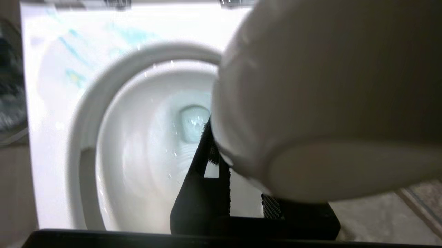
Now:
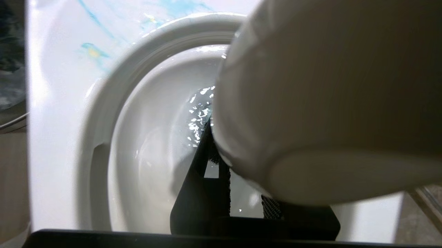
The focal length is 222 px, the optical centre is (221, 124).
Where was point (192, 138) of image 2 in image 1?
[167, 141]
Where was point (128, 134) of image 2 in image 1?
[110, 139]
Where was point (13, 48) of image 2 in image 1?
[13, 75]
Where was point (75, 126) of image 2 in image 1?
[63, 133]
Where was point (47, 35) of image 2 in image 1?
[39, 67]
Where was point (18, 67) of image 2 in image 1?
[18, 90]
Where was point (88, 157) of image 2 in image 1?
[76, 158]
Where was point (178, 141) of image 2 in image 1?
[156, 144]
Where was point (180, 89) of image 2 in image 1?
[152, 99]
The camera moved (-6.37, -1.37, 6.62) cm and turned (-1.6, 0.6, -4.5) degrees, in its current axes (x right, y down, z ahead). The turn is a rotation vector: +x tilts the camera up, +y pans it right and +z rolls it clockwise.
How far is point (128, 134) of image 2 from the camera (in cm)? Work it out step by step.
In image 1: (110, 139)
Lens distortion: small
Corrected for the turn = (110, 139) rotated by (1.6, -0.6, 4.5) degrees = (107, 124)
Parallax in x = 107 - 128 = -21 px
Pixels from centre = 107 - 221 = -114 px
Depth = (focal length * move right - pixels from centre * move ahead) / parallax = (222 * (-6.37) - (-114) * 6.62) / (-21) = (-1414.14 - (-754.68)) / (-21) = -659.46 / (-21) = 31.4 cm
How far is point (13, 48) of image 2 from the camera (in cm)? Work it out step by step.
In image 1: (13, 75)
Lens distortion: small
Corrected for the turn = (13, 75) rotated by (1.6, -0.6, 4.5) degrees = (12, 51)
Parallax in y = 51 - 48 = 3 px, too small to triangulate
Estimated depth ≈ 43.8 cm
